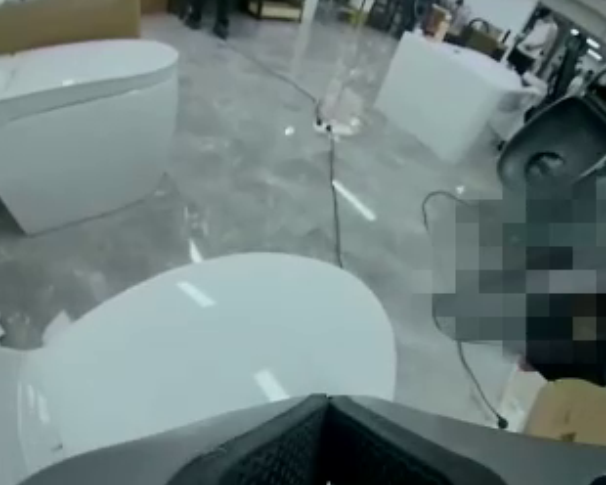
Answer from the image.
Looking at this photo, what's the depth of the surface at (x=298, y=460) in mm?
roughly 82 mm

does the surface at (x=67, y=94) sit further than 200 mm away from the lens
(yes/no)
yes

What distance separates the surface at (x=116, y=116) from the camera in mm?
roughly 725 mm

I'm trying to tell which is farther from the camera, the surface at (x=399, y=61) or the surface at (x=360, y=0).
the surface at (x=360, y=0)

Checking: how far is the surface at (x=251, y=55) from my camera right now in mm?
roughly 2167 mm

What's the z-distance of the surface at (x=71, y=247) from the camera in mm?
roughly 832 mm

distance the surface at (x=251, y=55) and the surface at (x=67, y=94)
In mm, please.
roughly 1950 mm

